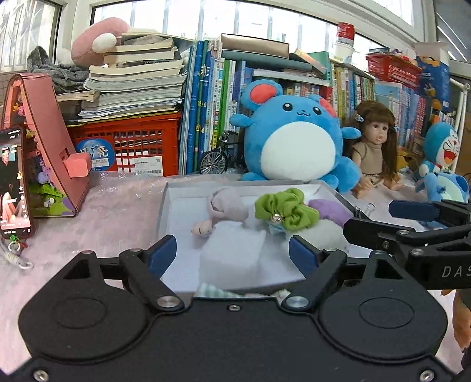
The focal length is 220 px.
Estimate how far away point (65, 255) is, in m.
0.21
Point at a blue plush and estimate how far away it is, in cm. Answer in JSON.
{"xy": [293, 140], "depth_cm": 37.3}
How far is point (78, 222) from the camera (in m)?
0.28
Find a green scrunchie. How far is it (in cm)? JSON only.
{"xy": [287, 203], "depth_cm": 27.3}
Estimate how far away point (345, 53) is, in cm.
56.0
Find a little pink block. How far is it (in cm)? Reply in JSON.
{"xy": [77, 164], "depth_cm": 29.8}
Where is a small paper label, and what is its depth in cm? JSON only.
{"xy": [147, 164], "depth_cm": 43.0}
